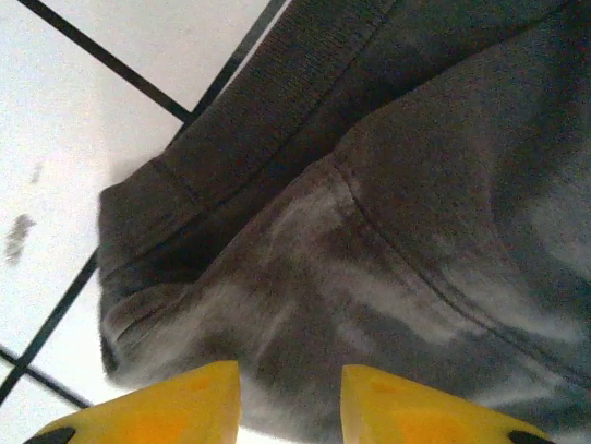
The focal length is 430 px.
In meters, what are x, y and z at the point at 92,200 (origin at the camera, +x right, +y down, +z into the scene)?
(-0.065, -0.007, 0.136)

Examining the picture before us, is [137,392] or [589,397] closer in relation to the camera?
[137,392]

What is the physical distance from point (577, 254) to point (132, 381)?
13.6cm

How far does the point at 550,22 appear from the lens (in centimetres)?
12.9

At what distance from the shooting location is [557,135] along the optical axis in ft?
0.421

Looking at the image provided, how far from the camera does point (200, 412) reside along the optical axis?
0.068 meters

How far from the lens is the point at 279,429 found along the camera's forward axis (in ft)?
0.416

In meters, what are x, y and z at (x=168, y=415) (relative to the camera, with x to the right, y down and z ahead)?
(-0.021, 0.032, 0.070)

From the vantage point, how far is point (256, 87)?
0.427ft

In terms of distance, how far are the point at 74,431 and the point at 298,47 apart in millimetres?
112

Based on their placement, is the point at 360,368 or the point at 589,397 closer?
the point at 360,368

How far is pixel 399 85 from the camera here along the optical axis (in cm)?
13.3

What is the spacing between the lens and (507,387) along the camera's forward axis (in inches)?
5.25

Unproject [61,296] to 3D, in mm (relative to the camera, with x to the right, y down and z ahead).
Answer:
(-77, 24, 139)

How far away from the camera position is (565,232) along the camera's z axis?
130 millimetres

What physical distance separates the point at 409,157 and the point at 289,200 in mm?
37

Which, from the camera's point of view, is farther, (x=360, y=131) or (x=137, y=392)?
(x=360, y=131)

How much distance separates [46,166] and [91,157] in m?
0.015

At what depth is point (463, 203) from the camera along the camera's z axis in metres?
0.125

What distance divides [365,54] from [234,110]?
1.68 inches
